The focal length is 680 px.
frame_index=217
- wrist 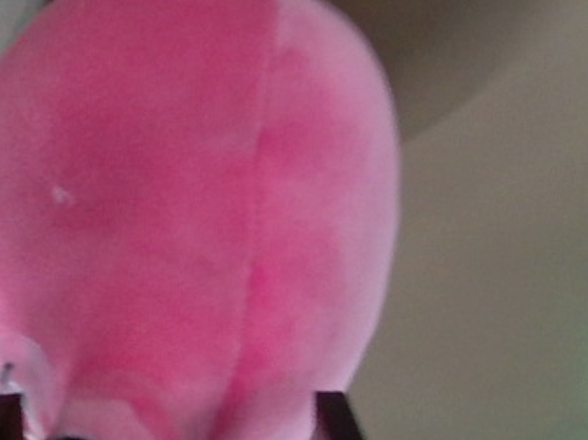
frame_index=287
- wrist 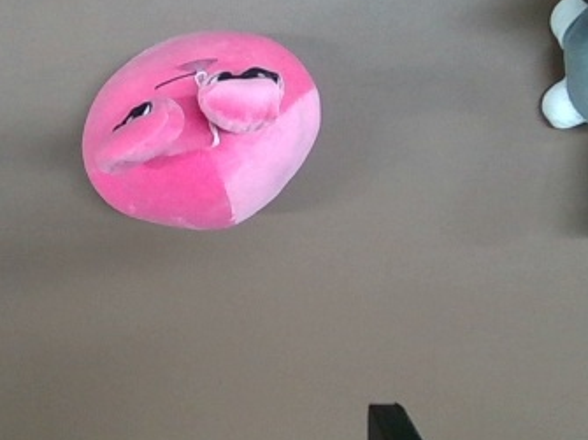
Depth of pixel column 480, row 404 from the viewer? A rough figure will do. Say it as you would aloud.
Sixty-nine centimetres
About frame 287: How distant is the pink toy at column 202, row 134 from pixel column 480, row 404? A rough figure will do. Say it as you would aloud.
Forty-two centimetres
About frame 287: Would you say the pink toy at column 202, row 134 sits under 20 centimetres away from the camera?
No
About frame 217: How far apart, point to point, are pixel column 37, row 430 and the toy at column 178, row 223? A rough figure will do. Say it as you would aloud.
Six centimetres
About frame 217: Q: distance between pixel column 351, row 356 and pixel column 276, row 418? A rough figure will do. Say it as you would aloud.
Three centimetres
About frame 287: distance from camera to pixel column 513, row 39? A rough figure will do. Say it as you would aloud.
Sixty centimetres
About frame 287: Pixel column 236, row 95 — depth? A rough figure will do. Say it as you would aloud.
Forty centimetres
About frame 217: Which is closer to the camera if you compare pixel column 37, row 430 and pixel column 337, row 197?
Pixel column 37, row 430
